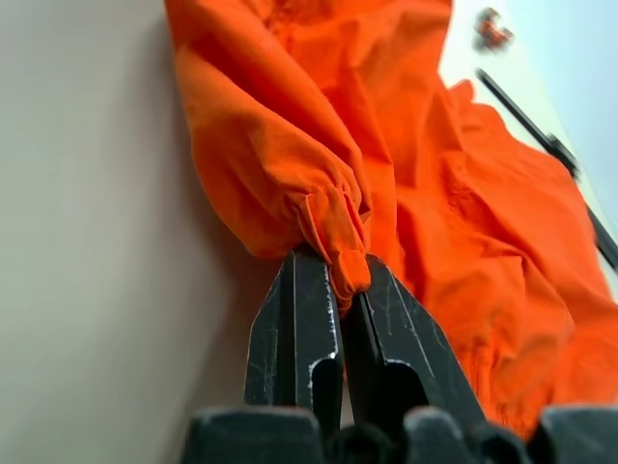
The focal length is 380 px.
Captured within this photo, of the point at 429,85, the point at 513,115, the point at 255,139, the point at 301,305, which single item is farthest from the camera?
the point at 513,115

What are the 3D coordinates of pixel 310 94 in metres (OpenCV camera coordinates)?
(0.001, -0.035, 0.101)

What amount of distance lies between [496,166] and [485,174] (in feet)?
0.07

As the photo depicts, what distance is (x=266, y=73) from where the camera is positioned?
102 mm

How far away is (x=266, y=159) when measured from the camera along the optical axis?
90mm

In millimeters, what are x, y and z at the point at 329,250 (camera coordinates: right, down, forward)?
(5, 5, 79)

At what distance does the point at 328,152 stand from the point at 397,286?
3.6 centimetres

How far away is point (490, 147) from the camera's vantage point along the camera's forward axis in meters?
0.27

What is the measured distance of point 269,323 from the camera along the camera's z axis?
0.218 feet

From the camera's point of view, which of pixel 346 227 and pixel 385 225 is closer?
pixel 346 227

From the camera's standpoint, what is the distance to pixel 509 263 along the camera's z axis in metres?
0.17

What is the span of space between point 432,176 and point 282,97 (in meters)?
0.12

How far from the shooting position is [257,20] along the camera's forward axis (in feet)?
0.36

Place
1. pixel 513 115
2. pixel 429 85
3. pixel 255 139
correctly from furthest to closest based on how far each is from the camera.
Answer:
pixel 513 115
pixel 429 85
pixel 255 139

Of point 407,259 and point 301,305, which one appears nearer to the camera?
point 301,305

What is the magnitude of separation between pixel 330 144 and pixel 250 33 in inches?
1.52

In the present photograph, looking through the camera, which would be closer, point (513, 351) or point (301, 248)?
point (301, 248)

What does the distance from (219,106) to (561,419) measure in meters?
0.09

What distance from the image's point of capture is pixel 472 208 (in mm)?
197

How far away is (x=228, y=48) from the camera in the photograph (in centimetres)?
10.5

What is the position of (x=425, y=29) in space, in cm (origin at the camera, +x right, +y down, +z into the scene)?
(5.4, -8.9, 17.1)

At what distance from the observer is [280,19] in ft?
0.46

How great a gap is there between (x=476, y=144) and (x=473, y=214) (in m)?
0.09
